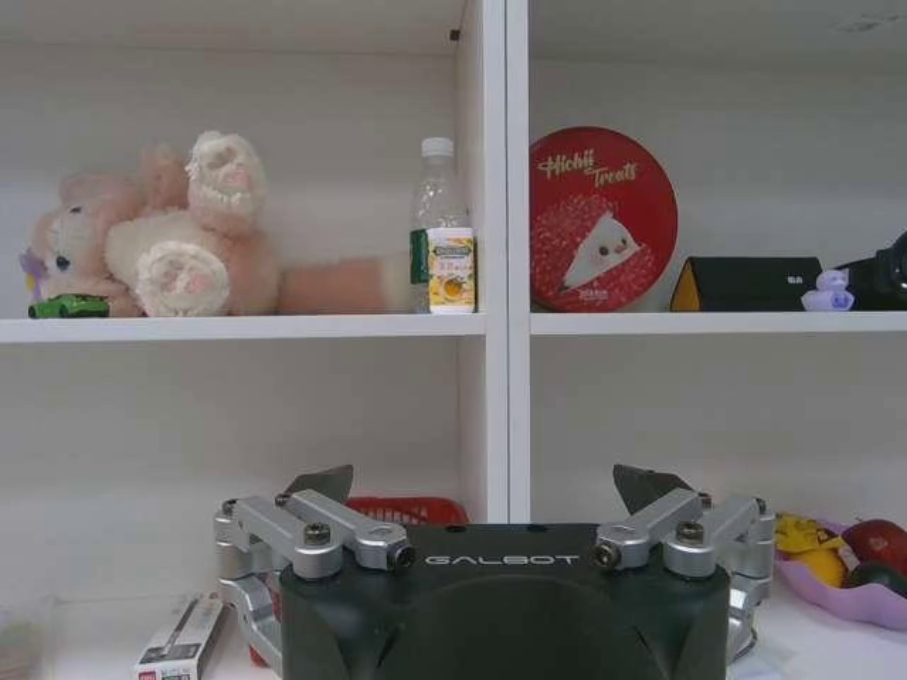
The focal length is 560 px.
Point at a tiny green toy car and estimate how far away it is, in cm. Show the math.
Location: (67, 305)
Endpoints: (28, 307), (108, 304)
Apparent size = sqrt((108 - 28)**2 + (307 - 304)**2) = 80 px
Actual size ~ 7.5 cm
Distance from the camera = focal length * actual size / apparent size = 560 * 7.5 / 80 = 52.5 cm
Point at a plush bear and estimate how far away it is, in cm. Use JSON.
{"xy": [200, 261], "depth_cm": 47.6}
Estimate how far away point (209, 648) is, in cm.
55.7
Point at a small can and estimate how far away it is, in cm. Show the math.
Location: (451, 244)
Endpoints: (428, 271), (473, 269)
Apparent size = sqrt((473 - 428)**2 + (271 - 269)**2) = 45 px
Actual size ~ 4.1 cm
Distance from the camera = focal length * actual size / apparent size = 560 * 4.1 / 45 = 51.0 cm
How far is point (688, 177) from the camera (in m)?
0.731
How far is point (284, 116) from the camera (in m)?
0.673
